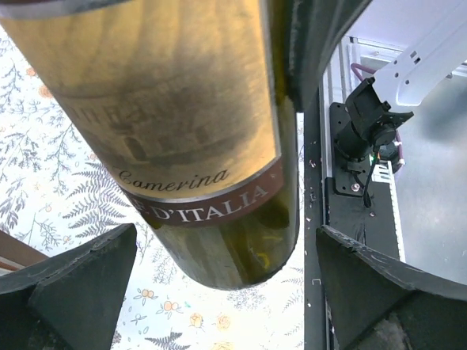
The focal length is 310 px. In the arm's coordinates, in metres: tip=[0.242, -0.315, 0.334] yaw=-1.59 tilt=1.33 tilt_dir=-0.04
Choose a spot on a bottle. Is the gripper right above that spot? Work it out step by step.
Bottle: at (172, 87)
Spot straight below the gripper: (224, 232)
Offset right in the picture ≈ -0.022 m
Offset up in the picture ≈ 0.004 m
Picture right, in the arm's axes = (cos(yaw), sin(yaw)) = (cos(-1.59), sin(-1.59)) = (-0.019, -1.000)
Picture up, in the arm's axes = (-sin(yaw), cos(yaw)) = (1.000, -0.019)
Move = offset right × picture right + offset up × picture up = -0.022 × (-0.019, -1.000) + 0.004 × (1.000, -0.019) = (0.004, 0.022) m
Target = tip + move = (0.242, -0.315) + (0.004, 0.022) = (0.246, -0.293) m
Distance to move = √(0.004² + 0.022²) = 0.022 m
Lined up (within 0.02 m)? 0.022 ≥ 0.02, so no
